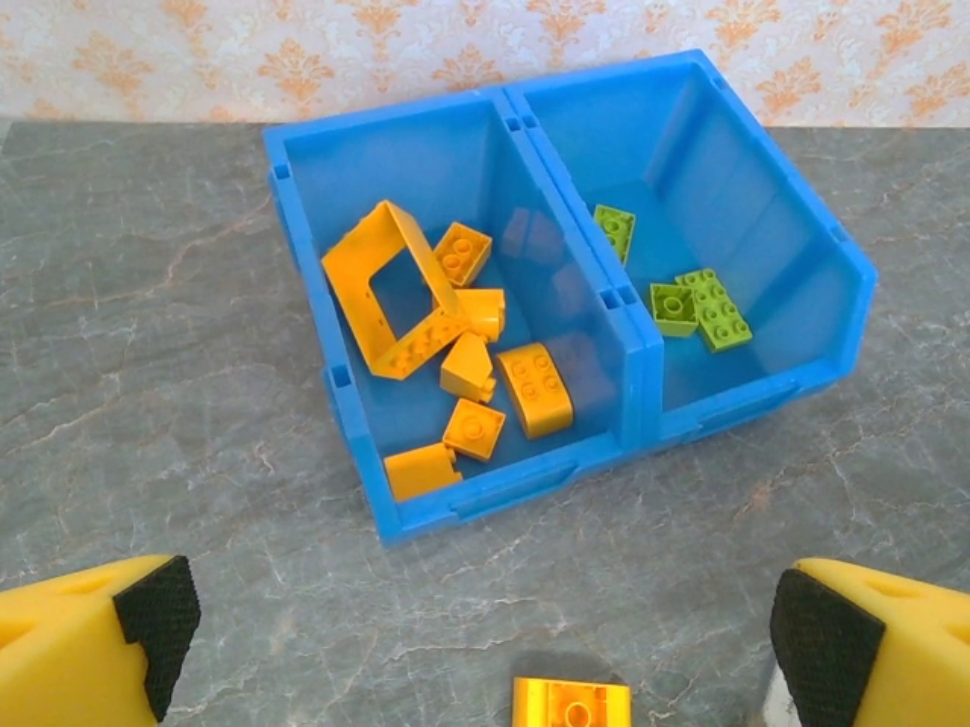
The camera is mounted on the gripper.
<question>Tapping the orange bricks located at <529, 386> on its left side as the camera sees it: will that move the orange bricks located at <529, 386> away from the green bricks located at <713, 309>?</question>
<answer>no</answer>
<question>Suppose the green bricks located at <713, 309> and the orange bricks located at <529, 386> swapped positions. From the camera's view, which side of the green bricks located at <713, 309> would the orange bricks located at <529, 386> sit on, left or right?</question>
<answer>right</answer>
